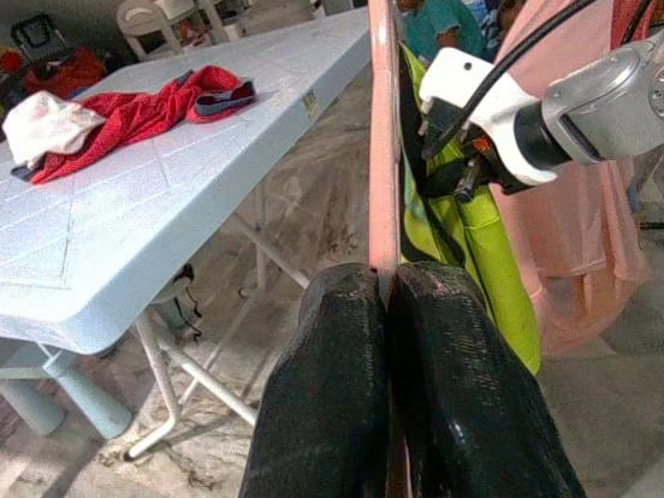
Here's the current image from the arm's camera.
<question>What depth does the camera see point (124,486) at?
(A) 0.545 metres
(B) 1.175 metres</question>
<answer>(B) 1.175 metres</answer>
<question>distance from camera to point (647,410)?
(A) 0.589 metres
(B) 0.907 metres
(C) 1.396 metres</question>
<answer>(B) 0.907 metres</answer>
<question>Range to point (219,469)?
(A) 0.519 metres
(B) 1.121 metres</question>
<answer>(B) 1.121 metres</answer>
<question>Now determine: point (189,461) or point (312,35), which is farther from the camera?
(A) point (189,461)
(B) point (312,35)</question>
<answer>(A) point (189,461)</answer>
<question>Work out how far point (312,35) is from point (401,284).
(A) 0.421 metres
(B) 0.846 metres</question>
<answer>(B) 0.846 metres</answer>
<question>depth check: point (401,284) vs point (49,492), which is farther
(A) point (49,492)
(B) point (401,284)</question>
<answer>(A) point (49,492)</answer>
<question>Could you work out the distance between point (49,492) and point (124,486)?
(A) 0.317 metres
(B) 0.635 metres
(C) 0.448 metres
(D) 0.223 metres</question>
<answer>(D) 0.223 metres</answer>
